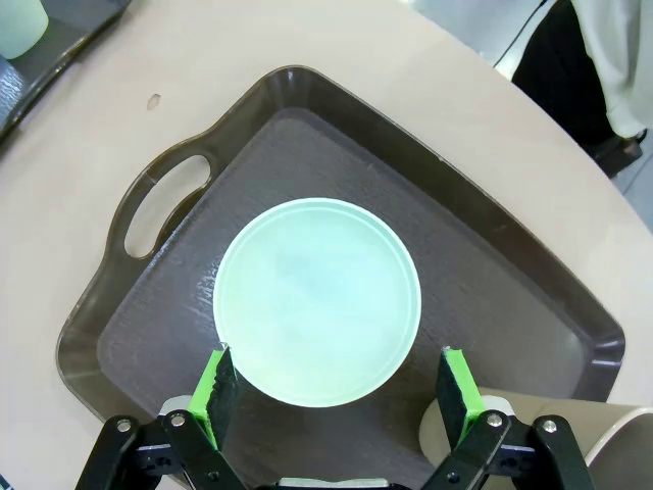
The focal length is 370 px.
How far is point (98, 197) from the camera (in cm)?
24.0
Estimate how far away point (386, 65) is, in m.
0.288
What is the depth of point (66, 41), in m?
0.252
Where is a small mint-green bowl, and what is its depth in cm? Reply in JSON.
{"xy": [357, 303], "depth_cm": 21.9}
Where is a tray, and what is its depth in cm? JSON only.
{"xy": [298, 138], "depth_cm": 26.4}
